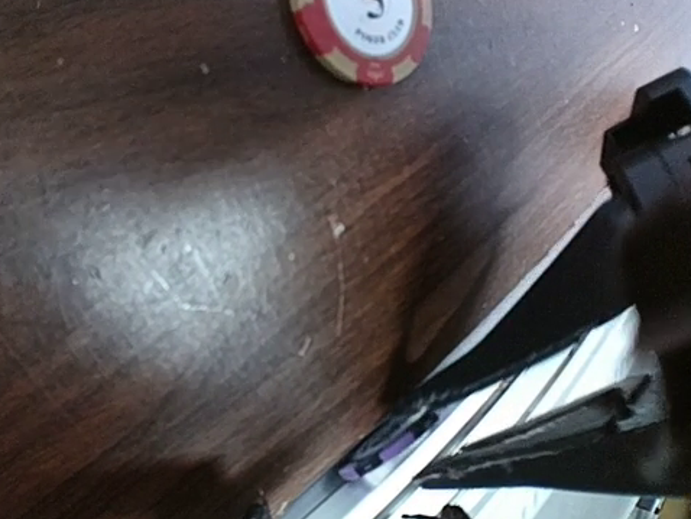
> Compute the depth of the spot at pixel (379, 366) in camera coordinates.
123 millimetres
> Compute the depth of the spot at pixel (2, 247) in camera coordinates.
62 millimetres
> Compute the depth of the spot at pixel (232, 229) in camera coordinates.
89 millimetres
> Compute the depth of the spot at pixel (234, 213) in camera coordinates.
89 millimetres
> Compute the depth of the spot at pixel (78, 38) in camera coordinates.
64 millimetres
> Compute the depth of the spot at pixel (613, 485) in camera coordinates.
84 millimetres
